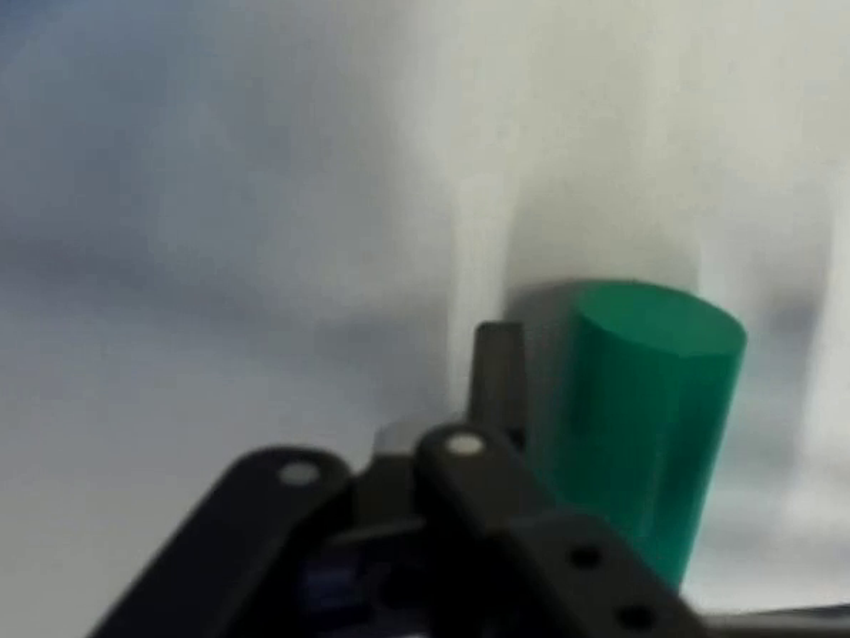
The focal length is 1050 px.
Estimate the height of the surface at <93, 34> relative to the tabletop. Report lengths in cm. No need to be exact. About 0 centimeters.
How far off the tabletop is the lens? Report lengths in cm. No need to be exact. About 18 centimeters.
